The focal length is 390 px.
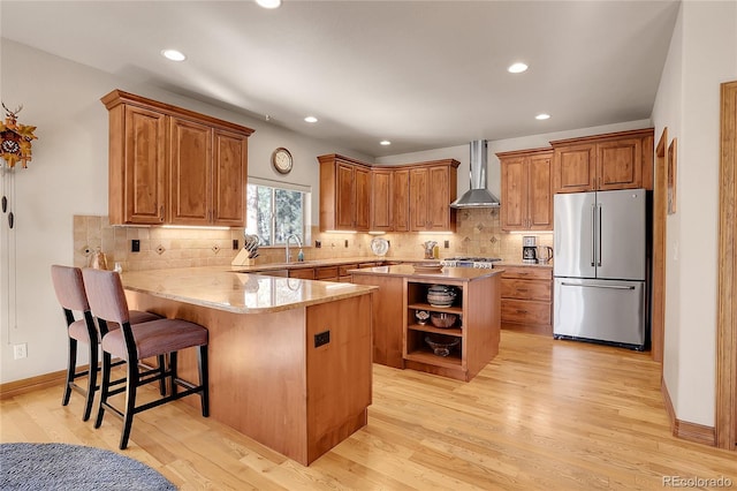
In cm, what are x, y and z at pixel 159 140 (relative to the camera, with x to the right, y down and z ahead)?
(-184, -93, 338)

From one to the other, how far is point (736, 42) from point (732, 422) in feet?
6.80

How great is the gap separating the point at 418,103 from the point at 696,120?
2.49m

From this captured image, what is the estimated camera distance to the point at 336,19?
99.7 inches

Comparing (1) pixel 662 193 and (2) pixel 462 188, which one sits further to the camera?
(2) pixel 462 188

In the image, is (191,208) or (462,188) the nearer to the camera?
(191,208)

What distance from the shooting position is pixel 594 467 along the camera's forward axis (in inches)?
77.7

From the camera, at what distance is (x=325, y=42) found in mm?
2820

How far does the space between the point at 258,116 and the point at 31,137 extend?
2.22m

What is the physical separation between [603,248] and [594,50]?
2.15 meters

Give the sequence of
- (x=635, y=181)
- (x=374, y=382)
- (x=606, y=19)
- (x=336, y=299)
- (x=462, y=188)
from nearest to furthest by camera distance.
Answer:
(x=336, y=299) → (x=606, y=19) → (x=374, y=382) → (x=635, y=181) → (x=462, y=188)

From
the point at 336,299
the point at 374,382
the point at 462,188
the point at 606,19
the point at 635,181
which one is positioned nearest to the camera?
the point at 336,299

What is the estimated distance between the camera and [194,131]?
11.9 feet

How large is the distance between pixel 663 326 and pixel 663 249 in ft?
2.27

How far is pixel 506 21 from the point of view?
255 cm

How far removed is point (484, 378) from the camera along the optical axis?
10.6ft

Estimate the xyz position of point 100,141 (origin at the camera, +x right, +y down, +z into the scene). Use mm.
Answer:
(-2308, -898, 3320)

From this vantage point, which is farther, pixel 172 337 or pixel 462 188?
pixel 462 188

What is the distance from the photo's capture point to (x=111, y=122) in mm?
3285

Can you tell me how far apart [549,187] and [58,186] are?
5217 millimetres

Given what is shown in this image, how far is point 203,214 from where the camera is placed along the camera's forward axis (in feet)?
12.3

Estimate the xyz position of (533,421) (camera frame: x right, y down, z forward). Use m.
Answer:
(1.06, 1.13, 2.47)

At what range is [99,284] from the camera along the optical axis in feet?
6.96
